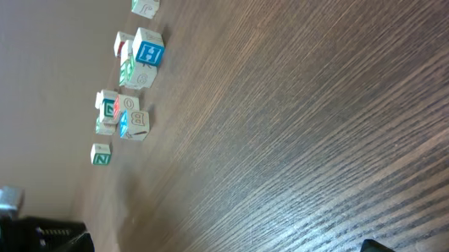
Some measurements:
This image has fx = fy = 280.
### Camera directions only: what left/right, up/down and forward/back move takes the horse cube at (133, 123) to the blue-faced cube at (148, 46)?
Right 0.023 m; up 0.093 m; back 0.014 m

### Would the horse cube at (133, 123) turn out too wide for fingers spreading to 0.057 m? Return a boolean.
False

